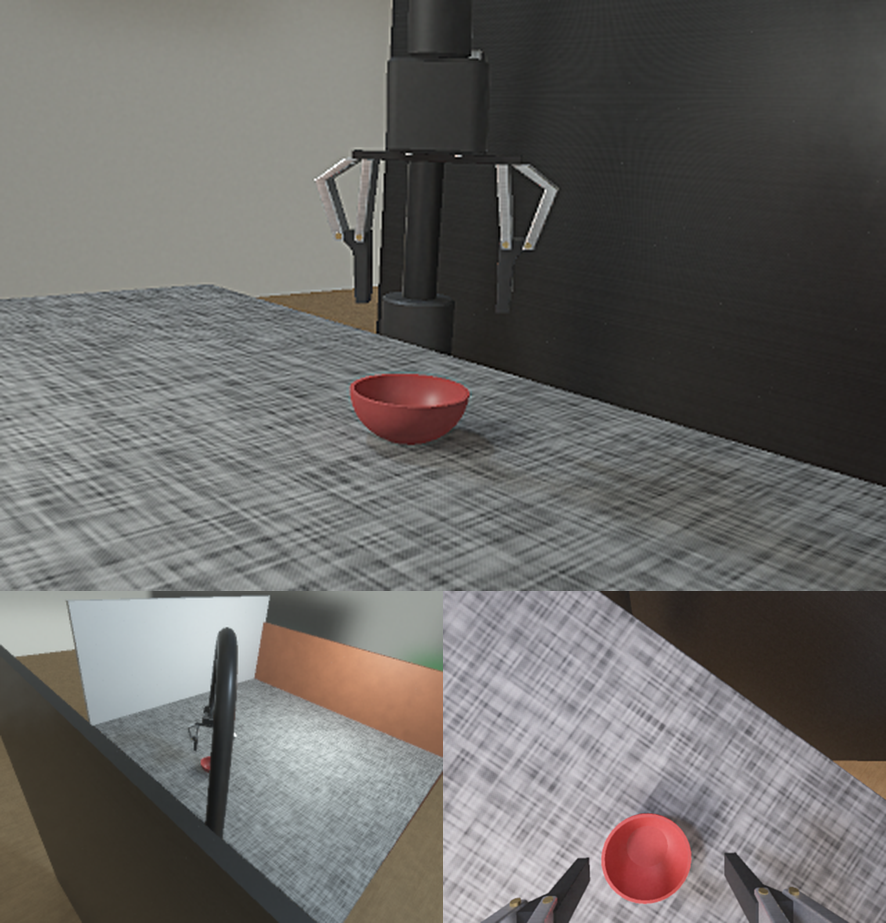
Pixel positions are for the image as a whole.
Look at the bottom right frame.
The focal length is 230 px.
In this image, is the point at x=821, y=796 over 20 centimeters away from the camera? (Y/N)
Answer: Y.
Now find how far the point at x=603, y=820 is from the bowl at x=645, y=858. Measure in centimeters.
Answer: 6.1 centimeters.
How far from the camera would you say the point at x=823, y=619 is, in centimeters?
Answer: 46.1 centimeters.
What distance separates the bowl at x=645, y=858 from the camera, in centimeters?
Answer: 24.4 centimeters.
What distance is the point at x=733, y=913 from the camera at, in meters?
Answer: 0.253 meters.
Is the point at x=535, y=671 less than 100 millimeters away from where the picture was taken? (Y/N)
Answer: N.
